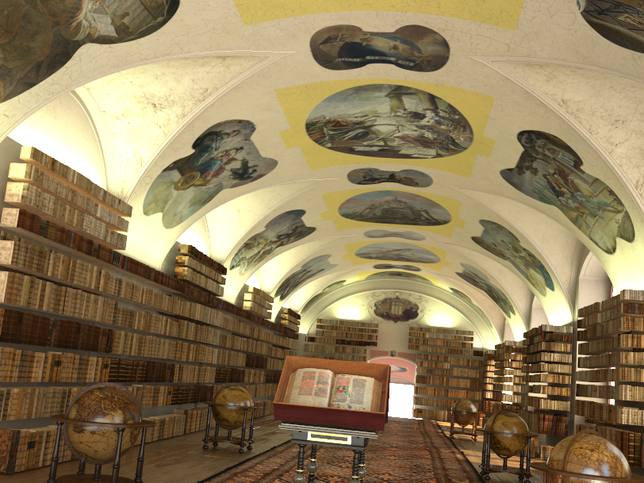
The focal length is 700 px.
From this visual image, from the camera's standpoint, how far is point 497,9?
34.3 feet

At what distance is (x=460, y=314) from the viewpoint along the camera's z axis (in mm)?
38406

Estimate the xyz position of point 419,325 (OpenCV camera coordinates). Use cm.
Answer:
(532, 462, 3855)

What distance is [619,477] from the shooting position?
24.9ft

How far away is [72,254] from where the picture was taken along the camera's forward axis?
13331mm

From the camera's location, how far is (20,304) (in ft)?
34.3

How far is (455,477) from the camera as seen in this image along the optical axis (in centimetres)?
1393

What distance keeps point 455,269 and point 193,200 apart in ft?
56.4

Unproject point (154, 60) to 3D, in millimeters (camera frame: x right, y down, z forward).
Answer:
(-2722, -2930, 11446)

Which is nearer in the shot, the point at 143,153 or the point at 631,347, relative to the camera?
the point at 631,347

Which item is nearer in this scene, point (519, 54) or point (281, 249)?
point (519, 54)

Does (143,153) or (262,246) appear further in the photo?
(262,246)

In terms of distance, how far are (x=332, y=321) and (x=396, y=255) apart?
759 centimetres

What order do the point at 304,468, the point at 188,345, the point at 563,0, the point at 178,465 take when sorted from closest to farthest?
the point at 563,0 < the point at 178,465 < the point at 304,468 < the point at 188,345

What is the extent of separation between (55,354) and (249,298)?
47.0ft

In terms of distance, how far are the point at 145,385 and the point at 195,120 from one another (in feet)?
20.6

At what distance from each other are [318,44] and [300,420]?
7017 millimetres

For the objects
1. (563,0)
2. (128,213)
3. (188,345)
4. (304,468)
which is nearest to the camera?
(563,0)

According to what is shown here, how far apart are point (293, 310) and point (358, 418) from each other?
3004 cm

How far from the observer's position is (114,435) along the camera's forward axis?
330 inches

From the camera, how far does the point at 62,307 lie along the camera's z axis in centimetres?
1170

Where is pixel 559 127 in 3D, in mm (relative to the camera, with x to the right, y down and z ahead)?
(4406, -2116, 13178)

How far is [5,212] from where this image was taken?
10.4m
